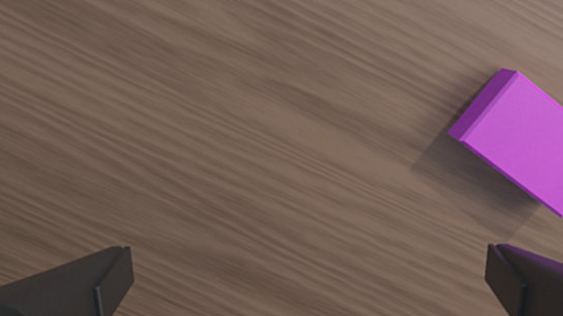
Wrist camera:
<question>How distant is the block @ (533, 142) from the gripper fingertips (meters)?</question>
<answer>The separation between the fingertips and the block @ (533, 142) measures 0.110 metres.</answer>
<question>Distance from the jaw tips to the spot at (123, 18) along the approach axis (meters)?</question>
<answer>The approach-axis offset between the TCP and the spot at (123, 18) is 0.078 metres.</answer>
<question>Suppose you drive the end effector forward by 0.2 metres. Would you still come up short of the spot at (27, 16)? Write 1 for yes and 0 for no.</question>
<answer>0</answer>
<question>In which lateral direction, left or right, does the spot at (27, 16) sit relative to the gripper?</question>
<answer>For alignment with the spot at (27, 16), the direction of travel is left.</answer>
